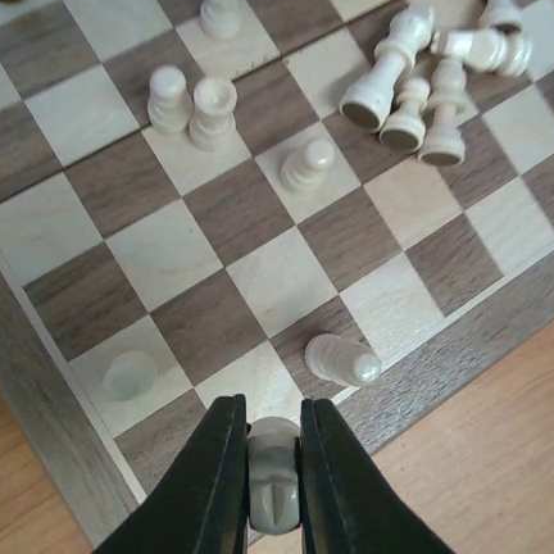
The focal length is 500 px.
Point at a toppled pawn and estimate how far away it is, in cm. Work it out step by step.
Pixel: (341, 360)
Opposite edges: (336, 383), (350, 339)
Size in pixels = √((350 - 336)² + (383 - 339)²) = 46 px
Actual size ≈ 1.4 cm
Distance = focal length × actual size / size in pixels = 500 × 1.4 / 46 = 15.2 cm
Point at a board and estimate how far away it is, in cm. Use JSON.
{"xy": [85, 239], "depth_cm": 17.2}
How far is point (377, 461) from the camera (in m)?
0.202
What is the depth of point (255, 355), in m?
0.176
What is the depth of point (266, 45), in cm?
19.4
